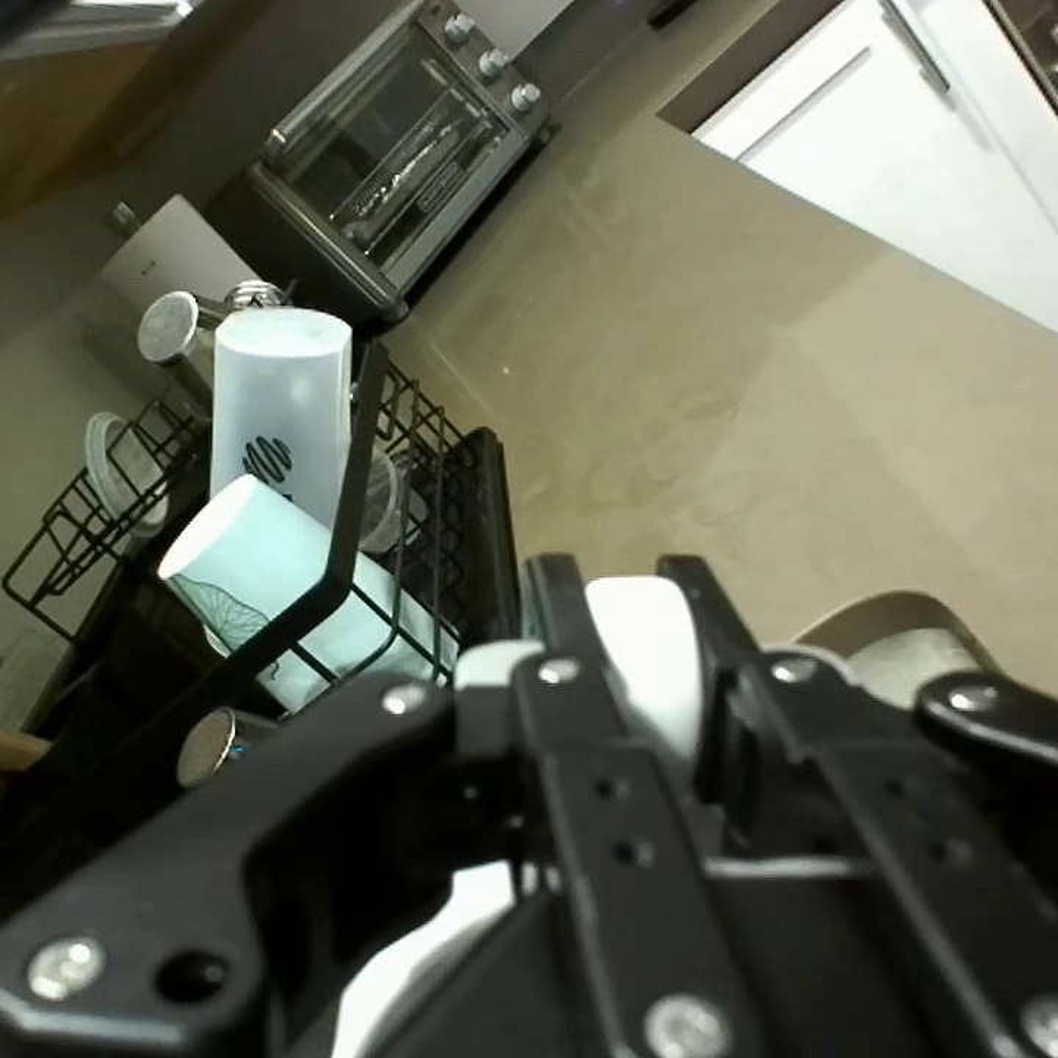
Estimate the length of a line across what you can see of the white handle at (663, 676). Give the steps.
Actual size ≈ 2.8 cm
Edge pixels: (627, 576), (694, 760)
Size in pixels = √((694 − 627)² + (760 − 576)²) = 196 px
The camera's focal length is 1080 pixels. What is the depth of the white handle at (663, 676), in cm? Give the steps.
Distance = focal length × actual size / size in pixels = 1080 × 2.8 / 196 = 15.4 cm
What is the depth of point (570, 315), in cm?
88.9
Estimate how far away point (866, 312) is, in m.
0.531
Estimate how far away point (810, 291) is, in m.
0.593
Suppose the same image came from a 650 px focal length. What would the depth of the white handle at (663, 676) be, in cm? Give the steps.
Distance = focal length × actual size / size in pixels = 650 × 2.8 / 196 = 9.3 cm
